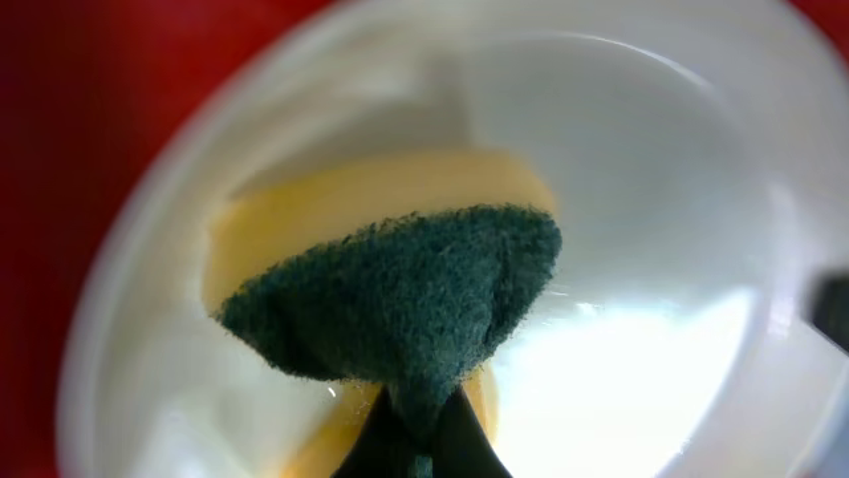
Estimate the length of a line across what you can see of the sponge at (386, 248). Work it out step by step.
Real span ≈ 5.9 cm
Edges: (292, 373), (459, 152)
Apparent span = √((459 - 292)² + (373 - 152)²) = 277 px
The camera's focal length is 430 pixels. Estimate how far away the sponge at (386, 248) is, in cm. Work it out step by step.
Distance = focal length · real span / apparent span = 430 · 5.9 / 277 = 9.2 cm
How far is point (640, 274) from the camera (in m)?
0.113
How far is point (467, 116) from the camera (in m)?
0.090
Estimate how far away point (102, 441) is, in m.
0.088
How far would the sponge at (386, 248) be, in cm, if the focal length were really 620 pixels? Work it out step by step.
Distance = focal length · real span / apparent span = 620 · 5.9 / 277 = 13.2 cm
